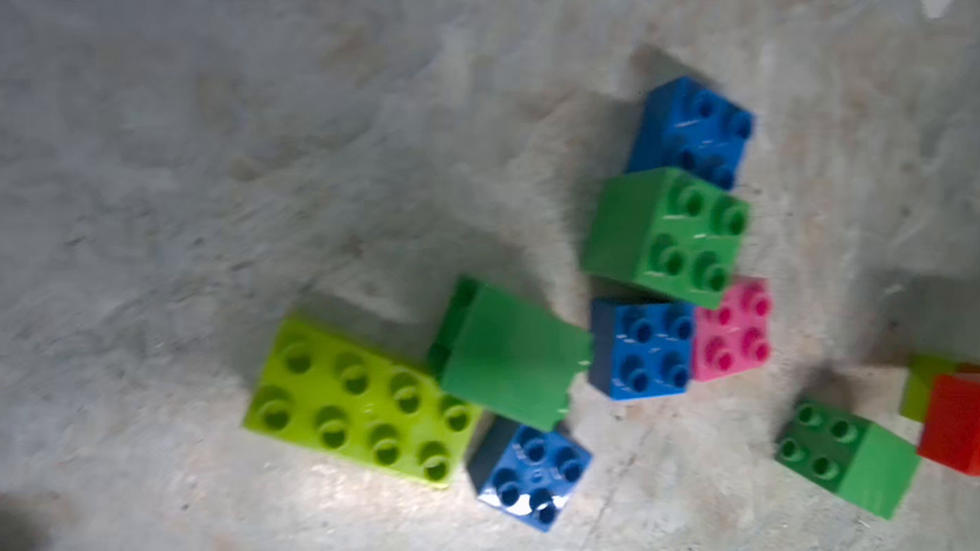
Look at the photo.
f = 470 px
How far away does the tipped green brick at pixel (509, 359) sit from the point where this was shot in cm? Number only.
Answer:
13.6
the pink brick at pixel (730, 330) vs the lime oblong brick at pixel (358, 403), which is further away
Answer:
pink brick
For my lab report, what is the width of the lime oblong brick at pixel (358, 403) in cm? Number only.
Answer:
3.1
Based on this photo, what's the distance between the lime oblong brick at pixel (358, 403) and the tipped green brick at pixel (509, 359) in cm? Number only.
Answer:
4.6
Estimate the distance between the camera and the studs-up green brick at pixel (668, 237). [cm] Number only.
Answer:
13.6
